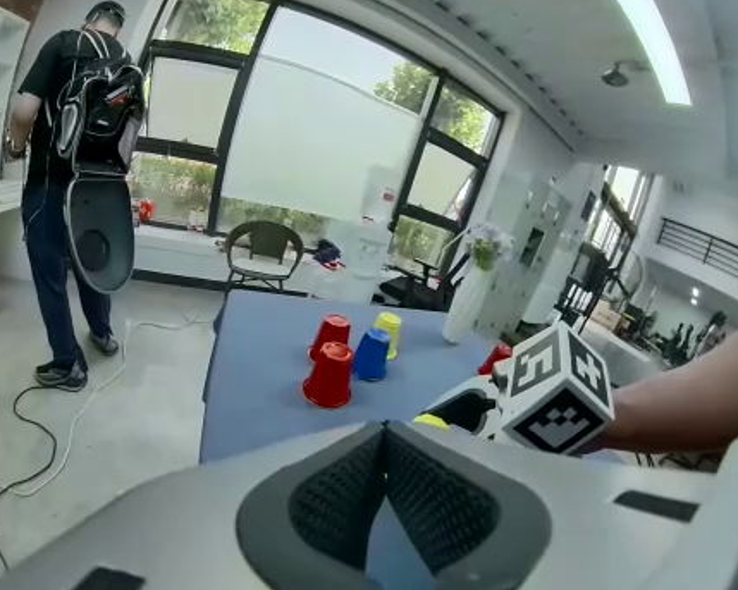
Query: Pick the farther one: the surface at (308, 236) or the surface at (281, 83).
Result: The surface at (308, 236), by depth.
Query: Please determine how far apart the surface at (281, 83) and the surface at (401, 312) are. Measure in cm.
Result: Somewhere around 230 centimeters.
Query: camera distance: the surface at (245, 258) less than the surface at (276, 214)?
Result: yep
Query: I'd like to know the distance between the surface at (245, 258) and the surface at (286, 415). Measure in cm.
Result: About 179 centimeters.
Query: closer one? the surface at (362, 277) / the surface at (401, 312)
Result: The surface at (401, 312), by the look of it.
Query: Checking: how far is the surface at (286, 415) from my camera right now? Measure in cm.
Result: I'd estimate 32 centimeters.
